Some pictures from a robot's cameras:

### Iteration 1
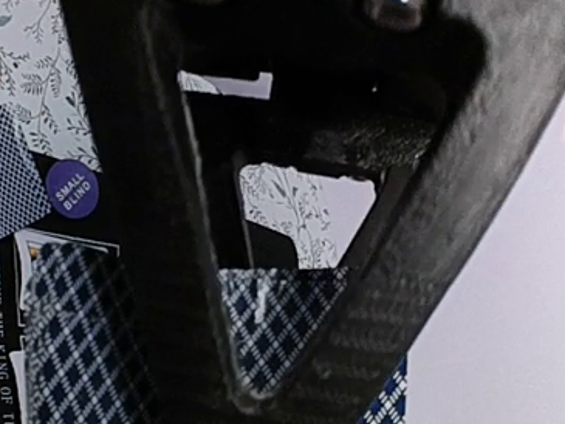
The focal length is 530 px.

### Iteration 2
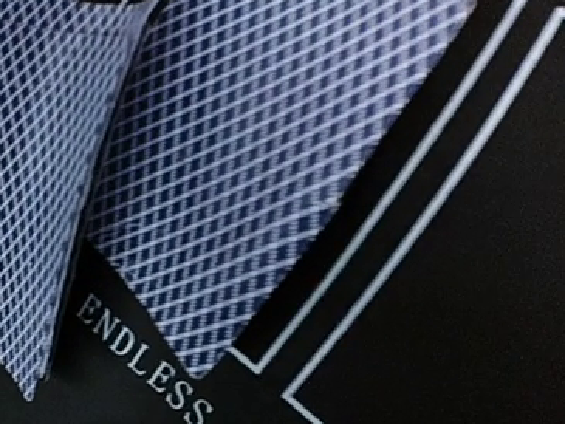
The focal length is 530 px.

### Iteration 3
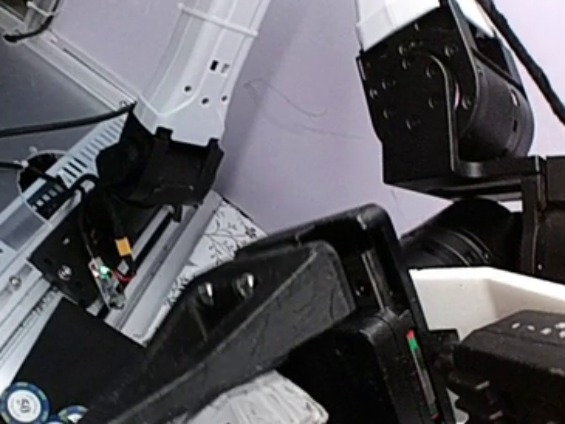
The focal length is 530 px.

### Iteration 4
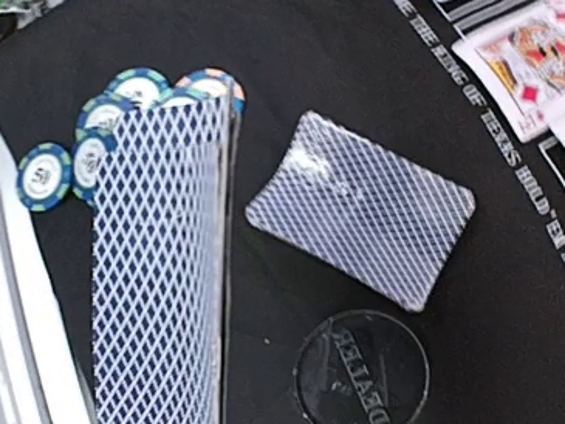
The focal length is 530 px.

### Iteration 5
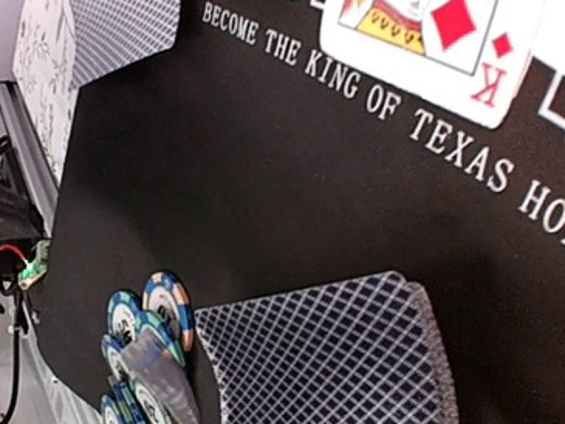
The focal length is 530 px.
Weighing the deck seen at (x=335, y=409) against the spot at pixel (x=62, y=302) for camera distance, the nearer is the deck seen at (x=335, y=409).
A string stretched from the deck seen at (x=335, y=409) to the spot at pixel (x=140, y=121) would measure 16cm.
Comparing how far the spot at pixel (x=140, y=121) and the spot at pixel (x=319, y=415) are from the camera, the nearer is the spot at pixel (x=319, y=415).
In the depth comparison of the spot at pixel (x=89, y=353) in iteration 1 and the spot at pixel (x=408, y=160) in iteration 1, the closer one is the spot at pixel (x=89, y=353) in iteration 1.
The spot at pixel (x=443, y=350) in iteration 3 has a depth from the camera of 15cm.
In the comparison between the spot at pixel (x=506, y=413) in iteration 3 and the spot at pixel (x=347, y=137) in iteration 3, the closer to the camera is the spot at pixel (x=506, y=413) in iteration 3.
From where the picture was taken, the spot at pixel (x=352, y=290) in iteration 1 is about 6cm away.
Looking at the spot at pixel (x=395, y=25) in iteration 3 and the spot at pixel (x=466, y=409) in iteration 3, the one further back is the spot at pixel (x=395, y=25) in iteration 3.
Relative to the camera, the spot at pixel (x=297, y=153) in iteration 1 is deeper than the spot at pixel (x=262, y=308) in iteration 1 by 5cm.
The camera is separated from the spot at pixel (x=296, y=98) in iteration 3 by 63cm.
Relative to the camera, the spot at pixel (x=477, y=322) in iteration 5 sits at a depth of 11cm.
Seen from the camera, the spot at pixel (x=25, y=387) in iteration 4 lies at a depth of 25cm.
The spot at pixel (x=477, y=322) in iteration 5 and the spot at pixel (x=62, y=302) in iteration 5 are 26cm apart.
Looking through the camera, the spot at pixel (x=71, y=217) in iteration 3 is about 48cm away.
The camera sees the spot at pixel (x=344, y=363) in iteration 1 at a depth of 6cm.
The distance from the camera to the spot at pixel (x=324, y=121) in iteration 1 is 12cm.
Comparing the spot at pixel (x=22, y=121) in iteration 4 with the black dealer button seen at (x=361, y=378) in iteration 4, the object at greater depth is the spot at pixel (x=22, y=121) in iteration 4.
